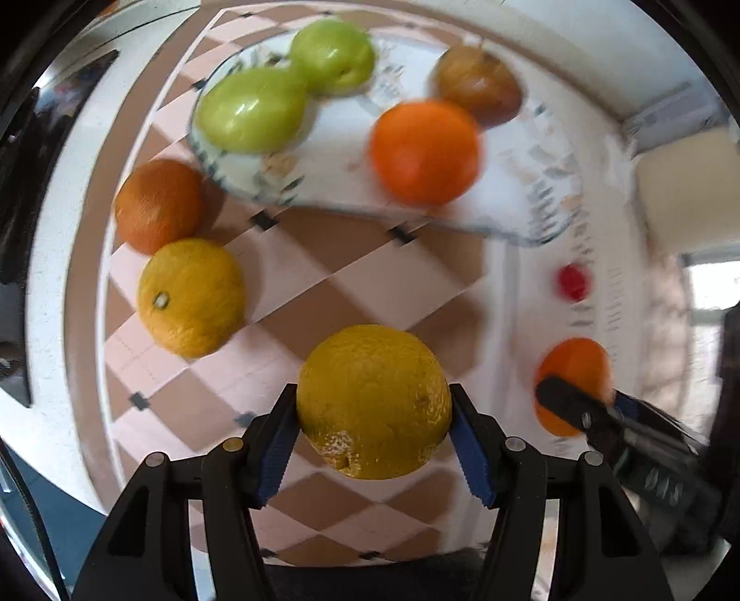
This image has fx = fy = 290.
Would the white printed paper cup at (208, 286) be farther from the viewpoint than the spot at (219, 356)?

I can't spot any white printed paper cup.

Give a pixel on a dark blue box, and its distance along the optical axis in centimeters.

I'd need a view that shows the dark blue box, and this one doesn't.

